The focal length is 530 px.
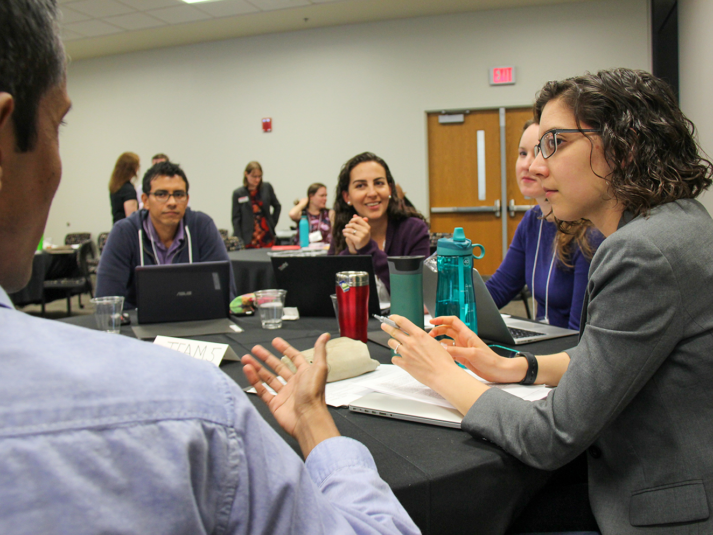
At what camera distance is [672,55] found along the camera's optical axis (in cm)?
585

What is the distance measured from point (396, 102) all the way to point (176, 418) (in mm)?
6771

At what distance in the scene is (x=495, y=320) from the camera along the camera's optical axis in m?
1.44

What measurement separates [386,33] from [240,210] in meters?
2.89

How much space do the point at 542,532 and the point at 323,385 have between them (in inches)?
20.8

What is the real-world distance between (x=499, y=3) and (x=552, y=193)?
5884mm

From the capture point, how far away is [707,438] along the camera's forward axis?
82 centimetres

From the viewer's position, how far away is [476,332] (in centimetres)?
144

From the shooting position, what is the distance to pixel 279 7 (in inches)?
237

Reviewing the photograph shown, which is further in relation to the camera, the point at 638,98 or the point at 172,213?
the point at 172,213

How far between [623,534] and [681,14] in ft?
19.1

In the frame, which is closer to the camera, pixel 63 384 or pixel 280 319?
pixel 63 384

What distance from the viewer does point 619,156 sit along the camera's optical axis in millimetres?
956

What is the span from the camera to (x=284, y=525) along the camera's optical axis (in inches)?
16.1

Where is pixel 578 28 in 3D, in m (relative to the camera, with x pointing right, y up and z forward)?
(2.57, 2.77, 6.12)

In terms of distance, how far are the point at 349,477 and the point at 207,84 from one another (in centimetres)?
766

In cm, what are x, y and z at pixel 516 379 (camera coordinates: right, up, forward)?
(34, -23, 111)

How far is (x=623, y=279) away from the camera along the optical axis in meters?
0.81

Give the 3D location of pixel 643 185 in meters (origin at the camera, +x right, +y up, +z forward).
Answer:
(0.51, 0.15, 0.93)

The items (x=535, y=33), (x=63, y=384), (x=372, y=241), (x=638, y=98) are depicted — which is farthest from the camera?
(x=535, y=33)

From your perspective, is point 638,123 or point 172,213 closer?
point 638,123

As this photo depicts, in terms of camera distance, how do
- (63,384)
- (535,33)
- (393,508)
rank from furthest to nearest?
(535,33) → (393,508) → (63,384)

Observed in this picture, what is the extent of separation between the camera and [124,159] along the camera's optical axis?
5.40 m
